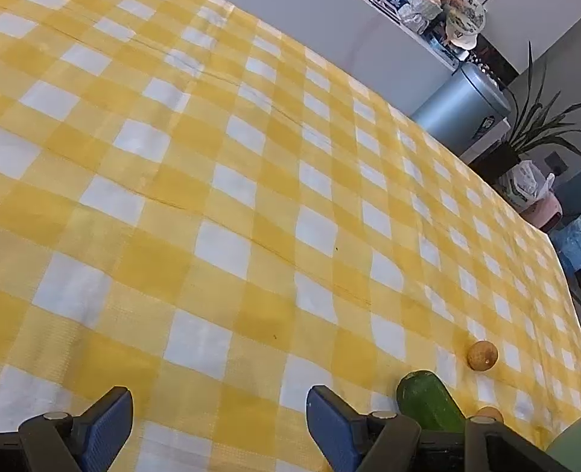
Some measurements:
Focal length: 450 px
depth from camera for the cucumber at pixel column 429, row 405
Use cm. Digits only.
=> 24
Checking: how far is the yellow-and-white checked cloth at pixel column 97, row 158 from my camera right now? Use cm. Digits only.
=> 23
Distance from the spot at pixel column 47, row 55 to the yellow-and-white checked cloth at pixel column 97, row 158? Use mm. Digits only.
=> 98
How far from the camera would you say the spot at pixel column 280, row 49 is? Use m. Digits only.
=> 0.45
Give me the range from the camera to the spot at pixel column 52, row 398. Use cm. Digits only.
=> 15
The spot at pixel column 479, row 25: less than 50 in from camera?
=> no
